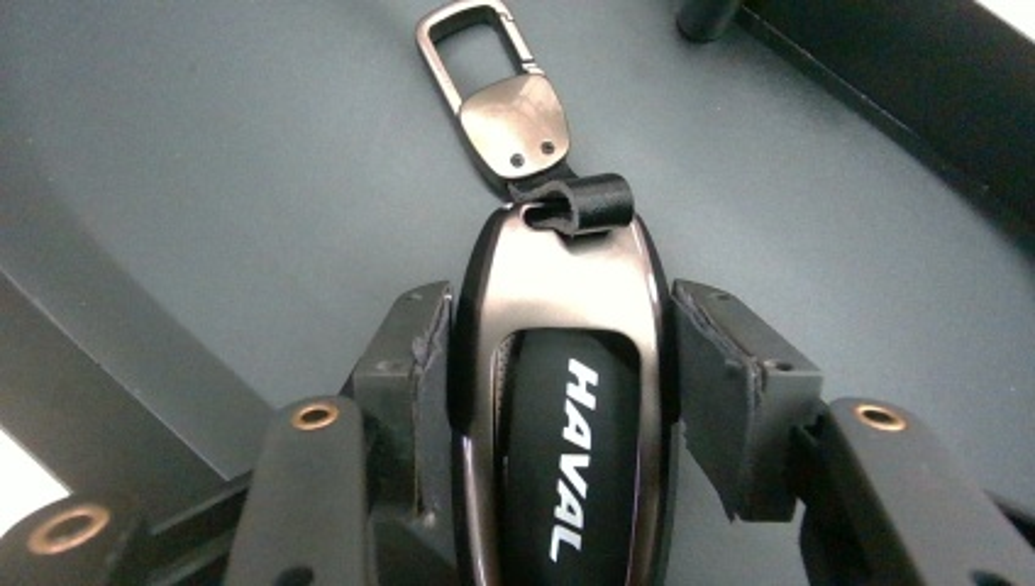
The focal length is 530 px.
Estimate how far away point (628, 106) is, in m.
0.119
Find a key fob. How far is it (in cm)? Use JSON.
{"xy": [557, 377], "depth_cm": 8.5}
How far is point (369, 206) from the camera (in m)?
0.117
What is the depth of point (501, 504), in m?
0.085
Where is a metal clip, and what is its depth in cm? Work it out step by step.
Location: (511, 113)
Edge pixels: (452, 111), (536, 65)
Span in pixels = √((536 - 452)² + (111 - 65)²) = 96 px
Real span ≈ 2.1 cm
Depth = focal length · real span / span in pixels = 530 · 2.1 / 96 = 11.6 cm
